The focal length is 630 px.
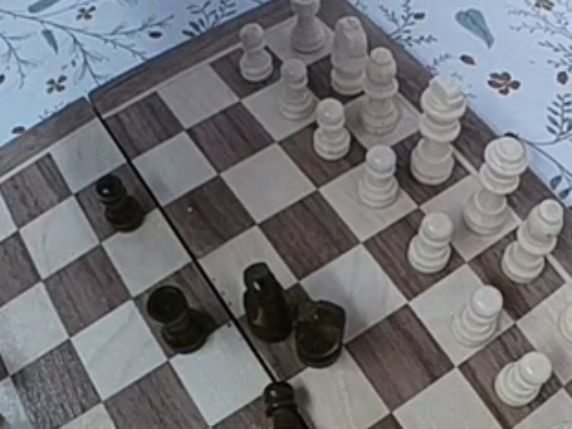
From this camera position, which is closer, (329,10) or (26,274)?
(26,274)

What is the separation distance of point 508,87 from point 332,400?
0.198 metres

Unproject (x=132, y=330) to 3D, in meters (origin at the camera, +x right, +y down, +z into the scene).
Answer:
(-0.059, 0.044, 0.232)

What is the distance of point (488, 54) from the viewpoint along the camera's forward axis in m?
0.330

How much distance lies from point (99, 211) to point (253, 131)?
0.076 metres

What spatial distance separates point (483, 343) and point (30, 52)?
307 millimetres

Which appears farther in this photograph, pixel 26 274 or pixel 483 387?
pixel 26 274

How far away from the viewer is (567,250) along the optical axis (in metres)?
0.240

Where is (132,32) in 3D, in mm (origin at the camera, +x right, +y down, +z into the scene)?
(-89, -111, 357)

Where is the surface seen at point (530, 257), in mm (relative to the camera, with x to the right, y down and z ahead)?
(92, 14, 223)

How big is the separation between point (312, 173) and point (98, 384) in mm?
123

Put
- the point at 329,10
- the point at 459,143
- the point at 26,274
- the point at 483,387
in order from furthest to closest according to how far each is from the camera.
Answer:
the point at 329,10, the point at 459,143, the point at 26,274, the point at 483,387

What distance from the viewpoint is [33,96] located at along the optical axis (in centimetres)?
33.7

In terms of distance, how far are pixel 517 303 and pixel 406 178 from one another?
0.069m

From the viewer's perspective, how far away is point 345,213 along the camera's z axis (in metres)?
0.253

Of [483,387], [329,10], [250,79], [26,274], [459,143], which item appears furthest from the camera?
[329,10]

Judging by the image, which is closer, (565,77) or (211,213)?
(211,213)

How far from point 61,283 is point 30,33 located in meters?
0.203

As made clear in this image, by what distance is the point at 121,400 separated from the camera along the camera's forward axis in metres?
0.218

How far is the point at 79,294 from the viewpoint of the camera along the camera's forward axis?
241 mm

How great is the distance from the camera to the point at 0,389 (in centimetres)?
22.2

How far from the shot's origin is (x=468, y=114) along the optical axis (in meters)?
0.278

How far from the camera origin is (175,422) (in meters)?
0.213
